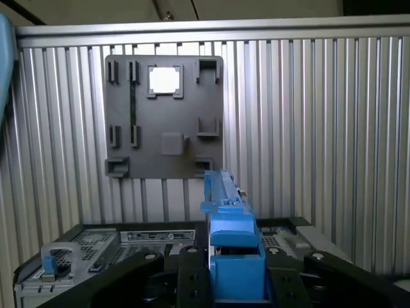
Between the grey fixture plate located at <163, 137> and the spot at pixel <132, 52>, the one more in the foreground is the grey fixture plate located at <163, 137>.
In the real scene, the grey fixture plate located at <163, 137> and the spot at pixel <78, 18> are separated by one hundred thirty centimetres, point to point.
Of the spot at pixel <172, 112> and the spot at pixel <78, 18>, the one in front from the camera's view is the spot at pixel <172, 112>.
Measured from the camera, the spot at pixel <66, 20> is one hundred twenty-six centimetres away.
